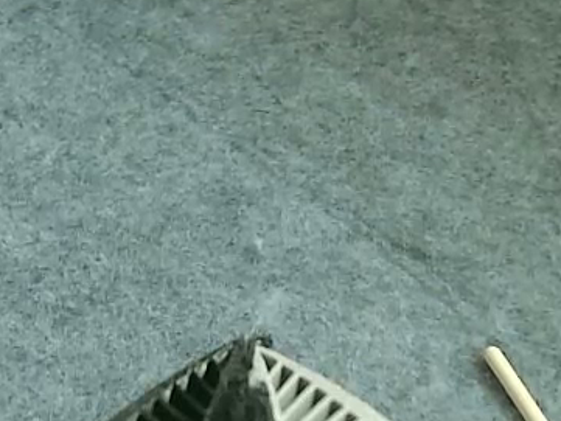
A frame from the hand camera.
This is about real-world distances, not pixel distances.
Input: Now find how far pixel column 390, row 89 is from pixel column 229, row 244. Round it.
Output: 10 centimeters
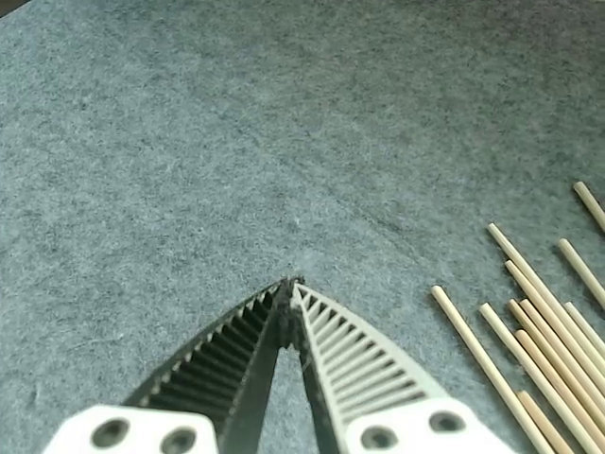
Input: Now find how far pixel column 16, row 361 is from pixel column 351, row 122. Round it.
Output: 23 centimeters
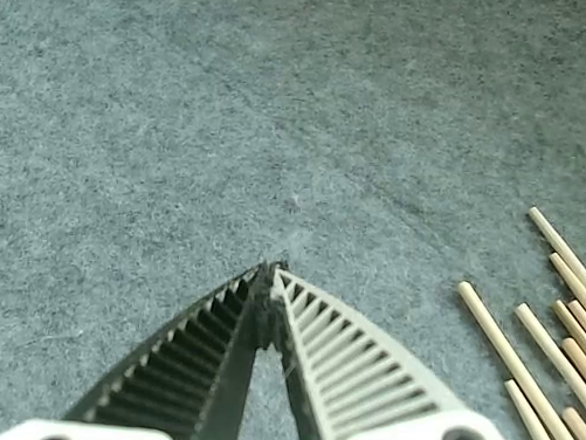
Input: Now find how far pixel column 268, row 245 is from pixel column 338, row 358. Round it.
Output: 14 centimeters
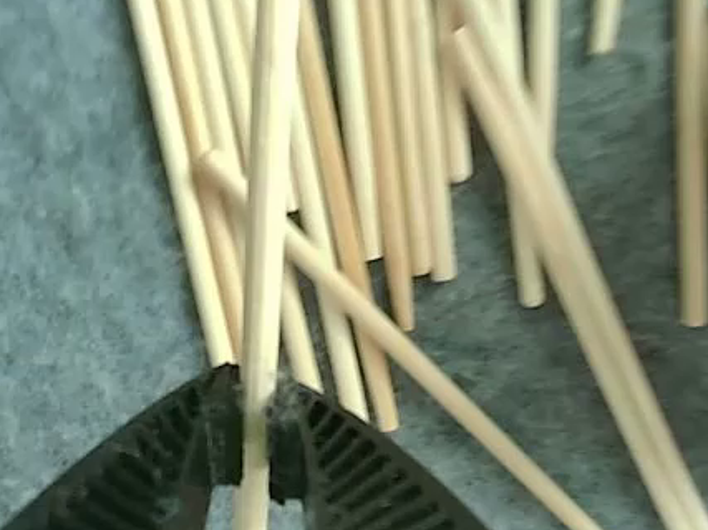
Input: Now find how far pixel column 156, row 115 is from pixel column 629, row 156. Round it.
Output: 11 centimeters
